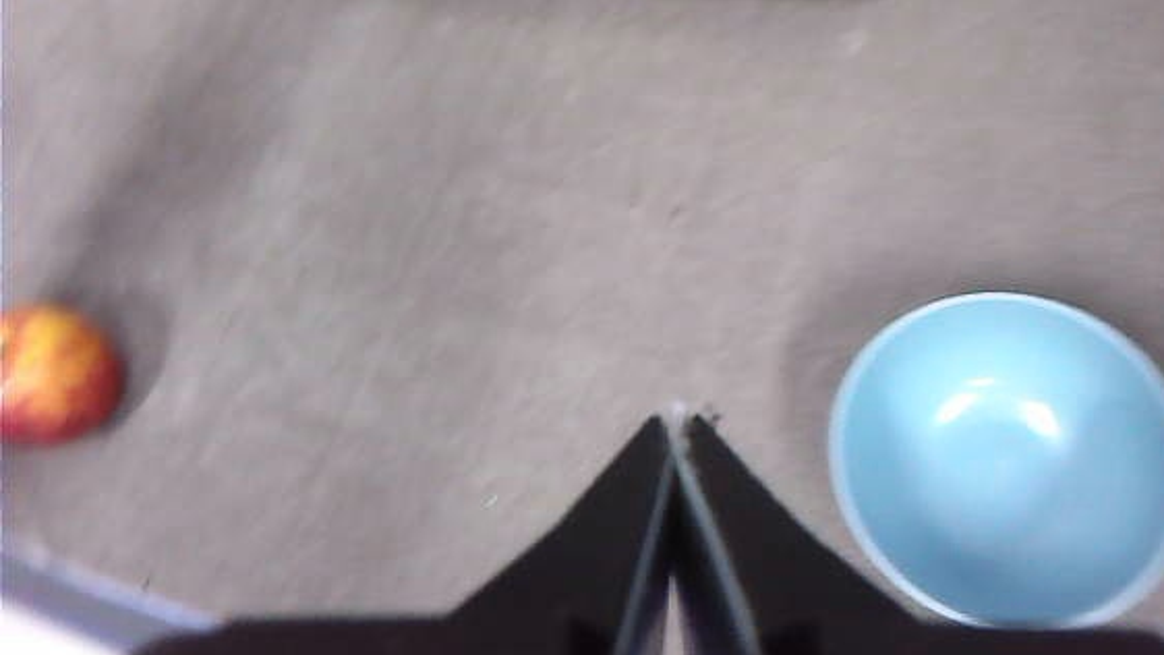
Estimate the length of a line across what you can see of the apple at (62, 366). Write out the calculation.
True span ≈ 7.2 cm
Edge pixels: (62, 307), (62, 440)
Span in pixels = 440 - 307 = 133 px
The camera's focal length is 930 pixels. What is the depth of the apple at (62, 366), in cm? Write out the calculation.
Depth = focal length × true span / span in pixels = 930 × 7.2 / 133 = 50.3 cm
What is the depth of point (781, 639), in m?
0.069
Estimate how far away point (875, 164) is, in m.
0.455
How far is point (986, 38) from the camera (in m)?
0.464
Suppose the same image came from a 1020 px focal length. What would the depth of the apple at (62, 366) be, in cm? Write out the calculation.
Depth = focal length × true span / span in pixels = 1020 × 7.2 / 133 = 55.2 cm
